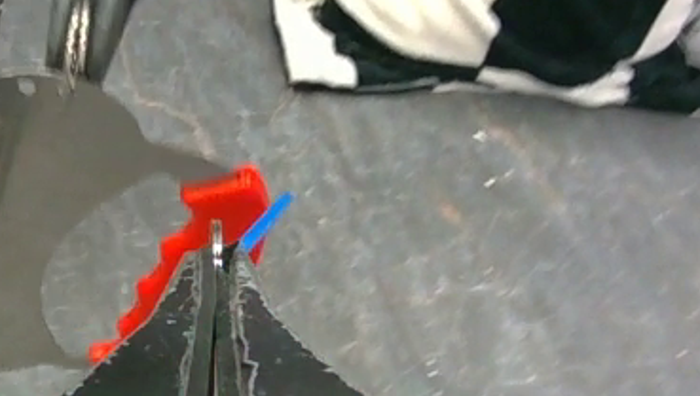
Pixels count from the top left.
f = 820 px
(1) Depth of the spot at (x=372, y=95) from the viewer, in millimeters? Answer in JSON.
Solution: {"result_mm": 656}
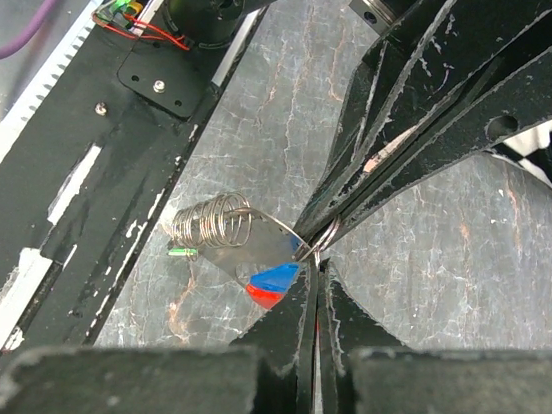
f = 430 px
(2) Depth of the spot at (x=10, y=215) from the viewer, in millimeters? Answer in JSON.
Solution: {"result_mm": 342}
